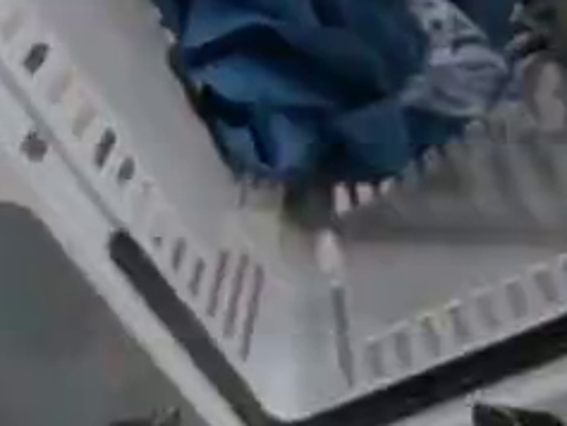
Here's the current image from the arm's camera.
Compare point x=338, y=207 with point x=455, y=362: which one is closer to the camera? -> point x=455, y=362
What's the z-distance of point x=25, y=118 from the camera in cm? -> It's 33.6 cm away.
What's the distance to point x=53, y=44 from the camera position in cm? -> 37.0 cm.
